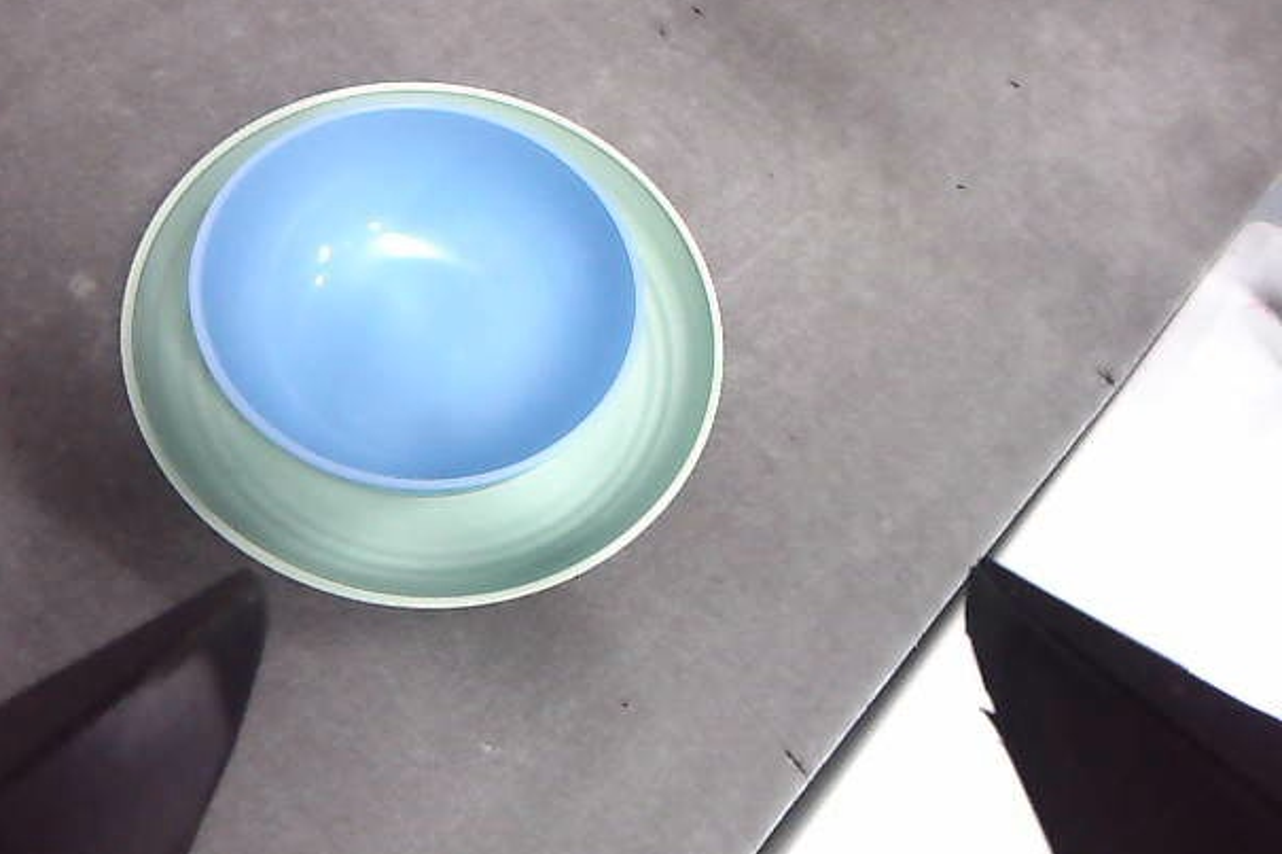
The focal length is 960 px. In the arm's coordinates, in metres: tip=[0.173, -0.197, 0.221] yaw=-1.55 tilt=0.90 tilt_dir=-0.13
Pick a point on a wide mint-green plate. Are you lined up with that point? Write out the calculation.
Wide mint-green plate: pixel (522, 535)
Spot straight below the gripper: (503, 787)
Error right in the picture ~ -0.001 m
Error up in the picture ~ 0.069 m
Picture right, in the arm's axes = (cos(yaw), sin(yaw)) = (cos(-1.55), sin(-1.55)) = (0.021, -1.000)
Picture up, in the arm's axes = (-sin(yaw), cos(yaw)) = (1.000, 0.021)
Move = error right * picture right + error up * picture up = -0.001 * (0.021, -1.000) + 0.069 * (1.000, 0.021) = (0.069, 0.002) m
Goal = tip + move = (0.173, -0.197) + (0.069, 0.002) = (0.242, -0.195) m
Distance to move = sqrt(0.069**2 + 0.002**2) = 0.069 m
Lined up (within 0.02 m)? 0.069 >= 0.02, so no
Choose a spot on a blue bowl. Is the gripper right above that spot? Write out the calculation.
Blue bowl: pixel (414, 285)
Spot straight below the gripper: (503, 787)
Error right in the picture ~ -0.044 m
Error up in the picture ~ 0.166 m
Picture right, in the arm's axes = (cos(yaw), sin(yaw)) = (cos(-1.55), sin(-1.55)) = (0.021, -1.000)
Picture up, in the arm's axes = (-sin(yaw), cos(yaw)) = (1.000, 0.021)
Move = error right * picture right + error up * picture up = -0.044 * (0.021, -1.000) + 0.166 * (1.000, 0.021) = (0.165, 0.047) m
Goal = tip + move = (0.173, -0.197) + (0.165, 0.047) = (0.338, -0.150) m
Distance to move = sqrt(0.165**2 + 0.047**2) = 0.172 m
Lined up (within 0.02 m)? 0.172 >= 0.02, so no
